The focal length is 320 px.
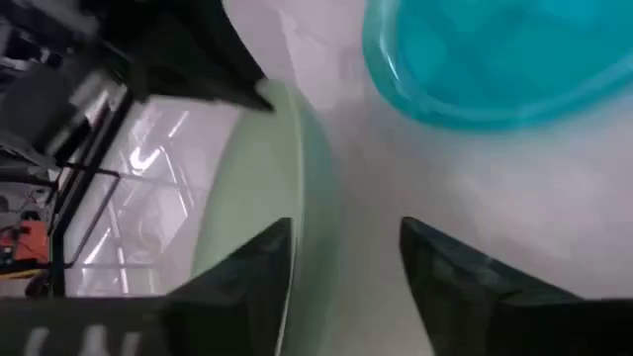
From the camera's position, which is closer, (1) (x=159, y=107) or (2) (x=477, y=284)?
(2) (x=477, y=284)

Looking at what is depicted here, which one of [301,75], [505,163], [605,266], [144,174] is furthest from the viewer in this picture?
[144,174]

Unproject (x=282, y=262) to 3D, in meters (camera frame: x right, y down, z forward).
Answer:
(-0.010, 0.023, 0.088)

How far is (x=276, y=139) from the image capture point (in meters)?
0.168

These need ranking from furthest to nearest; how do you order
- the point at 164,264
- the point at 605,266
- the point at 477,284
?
the point at 164,264
the point at 605,266
the point at 477,284

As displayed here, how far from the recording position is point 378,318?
167 millimetres

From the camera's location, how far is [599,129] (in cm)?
12.5

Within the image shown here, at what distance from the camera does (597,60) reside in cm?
12.8

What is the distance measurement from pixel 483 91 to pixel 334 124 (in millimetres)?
93

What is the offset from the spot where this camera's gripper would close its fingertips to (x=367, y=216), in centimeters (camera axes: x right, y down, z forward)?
(1.8, 0.1, 7.5)

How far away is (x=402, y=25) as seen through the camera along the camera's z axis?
0.634ft

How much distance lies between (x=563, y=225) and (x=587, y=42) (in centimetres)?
7.7

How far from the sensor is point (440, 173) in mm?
163

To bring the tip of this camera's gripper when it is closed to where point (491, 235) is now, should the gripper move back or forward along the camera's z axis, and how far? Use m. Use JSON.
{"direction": "forward", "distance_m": 0.032}

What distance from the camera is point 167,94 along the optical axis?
183 millimetres

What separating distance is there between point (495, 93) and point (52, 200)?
76.4cm

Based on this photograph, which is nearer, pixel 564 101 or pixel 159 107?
pixel 564 101

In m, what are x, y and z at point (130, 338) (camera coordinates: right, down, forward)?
(-0.021, 0.017, 0.035)

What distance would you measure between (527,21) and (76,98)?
0.215 meters

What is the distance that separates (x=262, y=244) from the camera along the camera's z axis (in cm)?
8.3

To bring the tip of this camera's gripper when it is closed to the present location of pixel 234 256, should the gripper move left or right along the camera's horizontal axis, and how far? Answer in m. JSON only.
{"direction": "left", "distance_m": 0.030}

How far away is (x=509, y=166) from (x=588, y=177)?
1.10 inches

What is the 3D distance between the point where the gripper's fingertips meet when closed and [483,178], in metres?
0.080

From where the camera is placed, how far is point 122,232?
409mm

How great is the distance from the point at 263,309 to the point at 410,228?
0.049 metres

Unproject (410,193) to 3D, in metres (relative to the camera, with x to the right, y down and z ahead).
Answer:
(0.049, 0.007, 0.171)

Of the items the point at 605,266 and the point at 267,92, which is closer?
the point at 605,266
